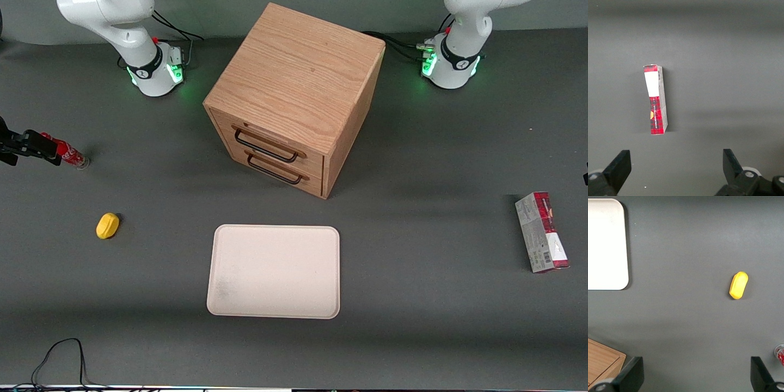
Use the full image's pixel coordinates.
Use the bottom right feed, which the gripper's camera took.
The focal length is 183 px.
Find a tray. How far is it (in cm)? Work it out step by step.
Location: (588, 242)
Edge pixels: (591, 199), (591, 289)
Size in pixels = 289 − 199 = 90 px
True size ≈ 26.9 cm
Distance = focal length × true size / size in pixels = 183 × 26.9 / 90 = 54.7 cm
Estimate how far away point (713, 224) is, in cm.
54.0
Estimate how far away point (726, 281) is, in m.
0.569
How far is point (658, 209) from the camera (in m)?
0.533
